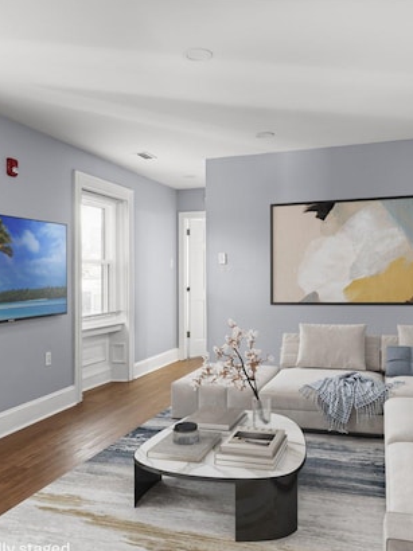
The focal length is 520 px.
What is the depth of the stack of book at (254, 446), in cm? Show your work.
Opposite edges: (219, 444), (284, 451)
Physical span ≈ 32.3 cm
Apparent span = √((284 - 219)² + (451 - 444)²) = 65 px
Distance = focal length · physical span / apparent span = 520 · 32.3 / 65 = 258.4 cm
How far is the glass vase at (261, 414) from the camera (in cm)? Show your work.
Opposite edges: (260, 397), (261, 427)
Physical span ≈ 17.5 cm
Apparent span = √((261 - 260)² + (427 - 397)²) = 30 px
Distance = focal length · physical span / apparent span = 520 · 17.5 / 30 = 303.3 cm
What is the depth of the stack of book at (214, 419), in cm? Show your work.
Opposite edges: (184, 417), (240, 421)
Physical span ≈ 34.2 cm
Apparent span = √((240 - 184)² + (421 - 417)²) = 56 px
Distance = focal length · physical span / apparent span = 520 · 34.2 / 56 = 317.6 cm
